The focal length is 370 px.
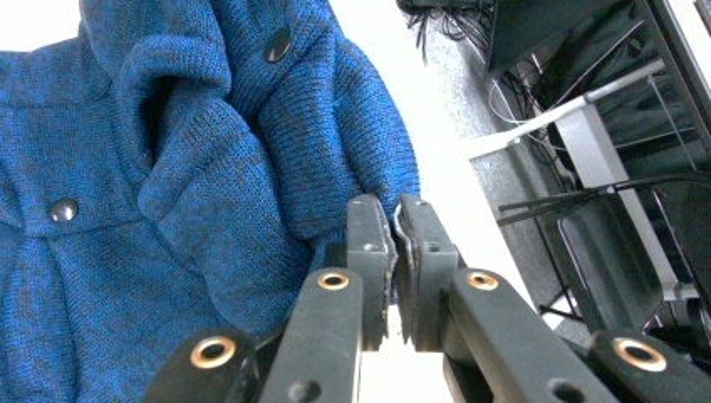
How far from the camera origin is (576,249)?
982mm

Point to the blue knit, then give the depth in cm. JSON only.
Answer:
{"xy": [210, 168], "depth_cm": 13.8}

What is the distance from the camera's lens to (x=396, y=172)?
11.9 centimetres

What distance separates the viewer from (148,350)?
0.18m

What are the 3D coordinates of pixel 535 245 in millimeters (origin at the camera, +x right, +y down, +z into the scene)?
(827, 205, 1661)

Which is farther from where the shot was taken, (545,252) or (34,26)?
(545,252)

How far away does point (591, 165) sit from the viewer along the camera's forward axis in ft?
4.84

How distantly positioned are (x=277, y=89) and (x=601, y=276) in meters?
1.17

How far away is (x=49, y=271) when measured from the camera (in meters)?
0.17

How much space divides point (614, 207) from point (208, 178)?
4.255ft

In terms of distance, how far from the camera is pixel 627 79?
4.142ft

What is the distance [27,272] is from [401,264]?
181mm

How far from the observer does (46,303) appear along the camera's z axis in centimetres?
16.8

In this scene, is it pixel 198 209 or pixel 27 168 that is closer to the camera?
pixel 198 209

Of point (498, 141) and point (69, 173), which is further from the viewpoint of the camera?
point (498, 141)

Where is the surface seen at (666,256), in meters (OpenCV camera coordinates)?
(1.283, 0.226, 1.488)

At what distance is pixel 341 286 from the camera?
0.07 meters

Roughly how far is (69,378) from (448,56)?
179.1cm
